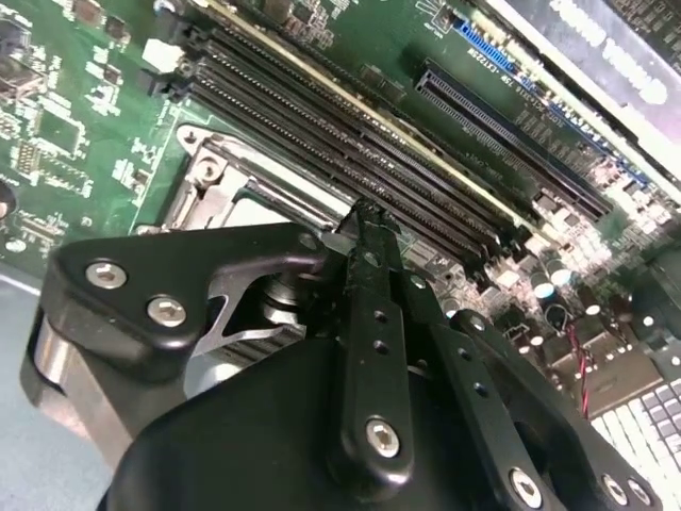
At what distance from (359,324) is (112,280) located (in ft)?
0.150

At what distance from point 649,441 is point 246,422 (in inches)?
7.22

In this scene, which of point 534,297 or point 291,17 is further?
point 534,297

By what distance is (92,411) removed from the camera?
67 mm

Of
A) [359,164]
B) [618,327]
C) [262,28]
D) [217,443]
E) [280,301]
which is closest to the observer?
[217,443]

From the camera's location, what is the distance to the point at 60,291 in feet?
0.215

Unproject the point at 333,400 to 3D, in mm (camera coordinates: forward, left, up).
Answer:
(70, 1, -24)

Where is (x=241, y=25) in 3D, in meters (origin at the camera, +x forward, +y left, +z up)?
(0.128, 0.030, 0.070)

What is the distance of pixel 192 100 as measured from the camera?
150 mm

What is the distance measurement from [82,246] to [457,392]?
2.86 inches

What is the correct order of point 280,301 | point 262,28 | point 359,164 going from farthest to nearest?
point 359,164 > point 262,28 > point 280,301

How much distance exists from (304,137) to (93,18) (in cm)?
8.0

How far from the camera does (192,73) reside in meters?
0.139

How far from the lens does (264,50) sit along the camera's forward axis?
0.139m

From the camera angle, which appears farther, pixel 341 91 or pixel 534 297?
pixel 534 297

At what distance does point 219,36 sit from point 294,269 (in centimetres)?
8.5

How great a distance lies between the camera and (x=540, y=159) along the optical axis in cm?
14.6

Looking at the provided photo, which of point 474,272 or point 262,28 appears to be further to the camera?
point 474,272

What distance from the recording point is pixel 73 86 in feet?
0.505

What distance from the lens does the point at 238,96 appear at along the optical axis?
0.149m

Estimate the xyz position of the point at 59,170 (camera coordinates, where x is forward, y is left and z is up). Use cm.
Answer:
(17.6, 11.8, 3.5)

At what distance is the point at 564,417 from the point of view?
0.090 meters

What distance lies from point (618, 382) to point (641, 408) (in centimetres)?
1.4
